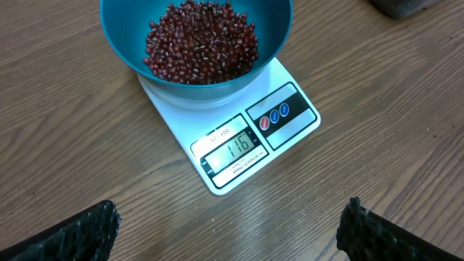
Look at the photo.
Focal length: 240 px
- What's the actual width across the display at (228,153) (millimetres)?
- ~22 mm
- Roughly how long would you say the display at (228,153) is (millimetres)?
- ~52 mm
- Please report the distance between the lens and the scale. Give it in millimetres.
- ~257 mm
